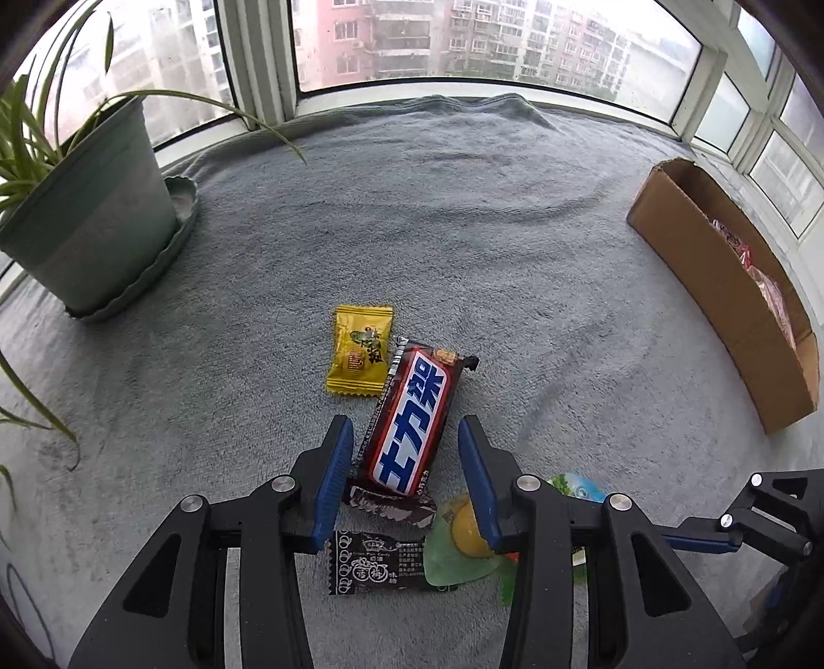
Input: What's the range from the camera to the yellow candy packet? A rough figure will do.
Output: Close to 14 centimeters.
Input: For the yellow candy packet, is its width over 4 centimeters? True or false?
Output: False
